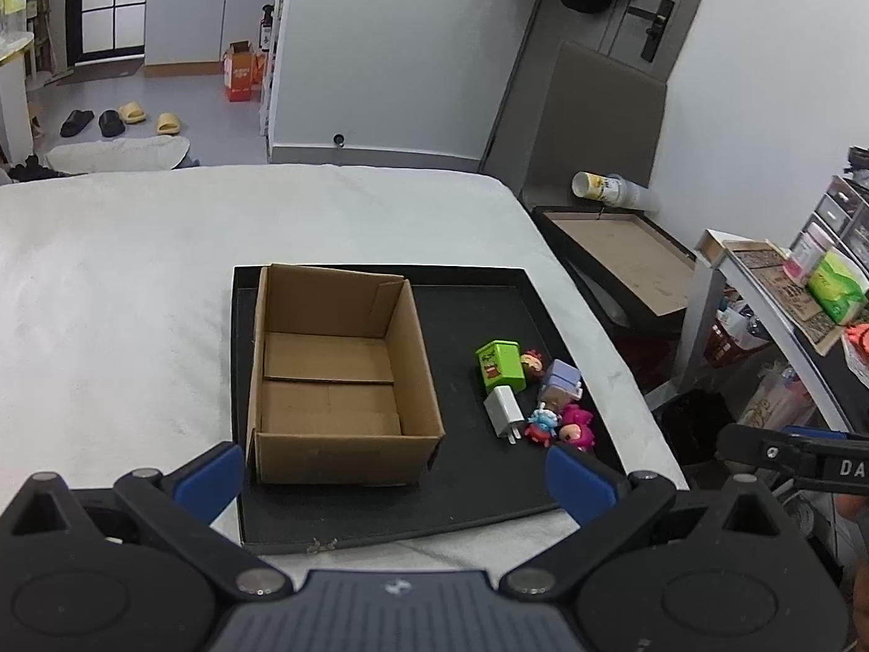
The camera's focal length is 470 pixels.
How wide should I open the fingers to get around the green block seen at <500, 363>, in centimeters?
Around 5.0 centimeters.

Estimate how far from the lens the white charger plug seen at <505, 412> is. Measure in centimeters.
Around 48.0 centimeters.

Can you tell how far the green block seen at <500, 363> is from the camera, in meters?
Around 0.507 meters.

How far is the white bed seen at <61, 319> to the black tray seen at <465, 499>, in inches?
Around 20.5 inches.

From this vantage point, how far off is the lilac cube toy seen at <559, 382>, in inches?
Around 20.4 inches.

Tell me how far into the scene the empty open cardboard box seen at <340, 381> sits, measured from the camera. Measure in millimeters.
Around 482 millimeters.

